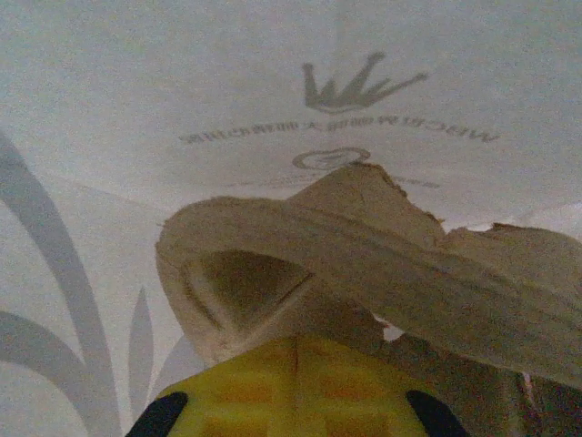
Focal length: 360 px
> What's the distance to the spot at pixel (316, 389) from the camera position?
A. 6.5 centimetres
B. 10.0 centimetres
A. 6.5 centimetres
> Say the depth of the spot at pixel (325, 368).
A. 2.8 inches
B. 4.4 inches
A. 2.8 inches
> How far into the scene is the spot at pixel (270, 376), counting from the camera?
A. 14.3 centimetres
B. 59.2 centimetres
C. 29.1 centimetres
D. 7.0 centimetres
D. 7.0 centimetres
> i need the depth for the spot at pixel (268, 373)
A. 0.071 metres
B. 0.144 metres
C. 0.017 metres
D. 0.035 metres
A. 0.071 metres
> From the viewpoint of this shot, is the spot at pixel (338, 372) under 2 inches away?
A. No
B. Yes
A. No
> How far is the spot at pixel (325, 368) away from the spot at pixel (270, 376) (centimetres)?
1.1 centimetres
